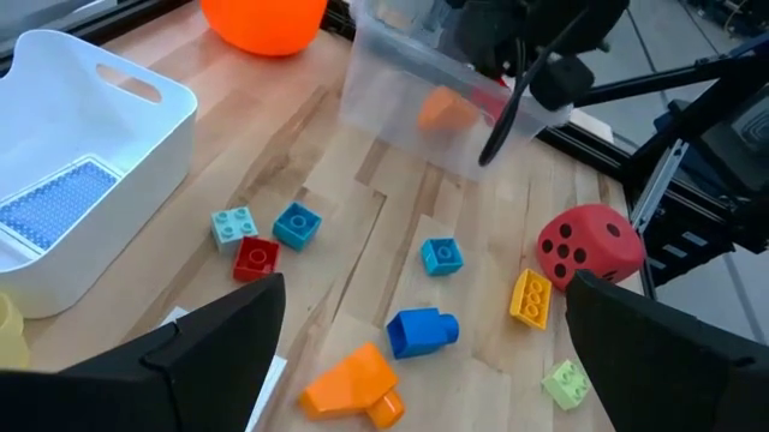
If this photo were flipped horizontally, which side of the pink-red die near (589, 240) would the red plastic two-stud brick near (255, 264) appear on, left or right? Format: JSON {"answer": "right"}
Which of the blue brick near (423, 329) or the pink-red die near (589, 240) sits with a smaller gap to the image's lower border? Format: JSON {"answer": "the blue brick"}
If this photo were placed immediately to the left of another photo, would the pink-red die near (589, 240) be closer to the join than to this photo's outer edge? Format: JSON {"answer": "yes"}
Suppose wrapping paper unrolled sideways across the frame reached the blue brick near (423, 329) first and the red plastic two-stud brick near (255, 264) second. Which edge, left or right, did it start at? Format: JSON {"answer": "right"}
